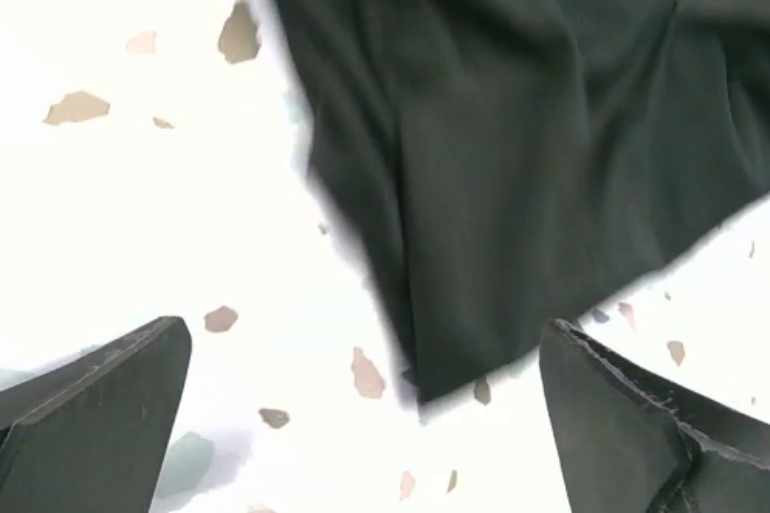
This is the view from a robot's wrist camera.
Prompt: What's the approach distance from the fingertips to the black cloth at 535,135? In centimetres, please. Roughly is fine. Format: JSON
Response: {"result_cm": 11}

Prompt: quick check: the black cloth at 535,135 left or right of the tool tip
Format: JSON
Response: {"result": "right"}

